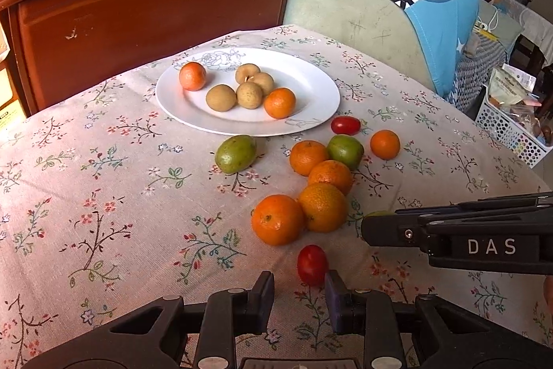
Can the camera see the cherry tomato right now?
Yes.
